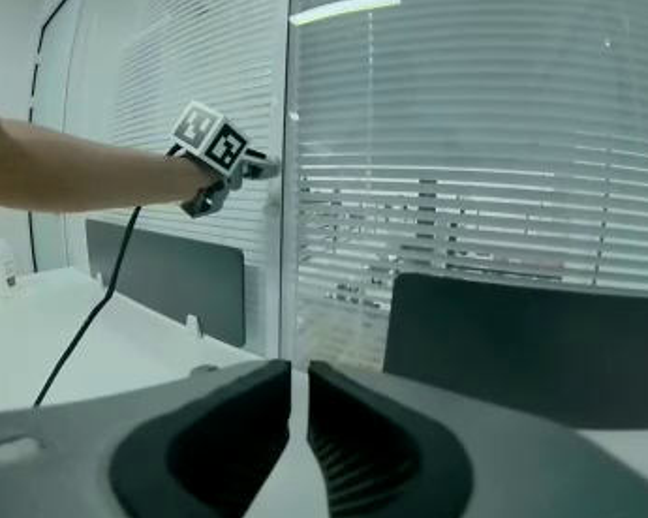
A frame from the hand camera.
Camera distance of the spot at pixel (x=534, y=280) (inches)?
15.4 in
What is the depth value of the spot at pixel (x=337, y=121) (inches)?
18.7 in
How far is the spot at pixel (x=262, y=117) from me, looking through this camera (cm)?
52.5 cm
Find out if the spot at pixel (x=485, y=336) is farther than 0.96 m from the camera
no
